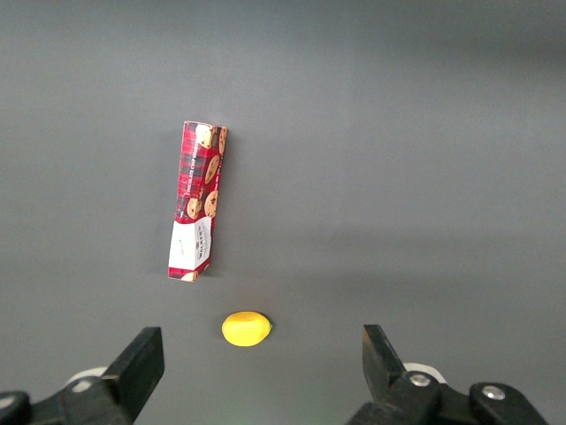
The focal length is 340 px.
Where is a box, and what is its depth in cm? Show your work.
Location: (203, 143)
Opposite edges: (185, 280), (206, 124)
Size in pixels = sqrt((206 - 185)^2 + (280 - 124)^2) = 157 px
Actual size ≈ 22.6 cm
Distance from the camera = focal length * actual size / size in pixels = 340 * 22.6 / 157 = 48.9 cm
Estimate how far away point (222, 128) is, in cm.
51.1
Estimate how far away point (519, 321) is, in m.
0.617
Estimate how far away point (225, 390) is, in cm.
63.6
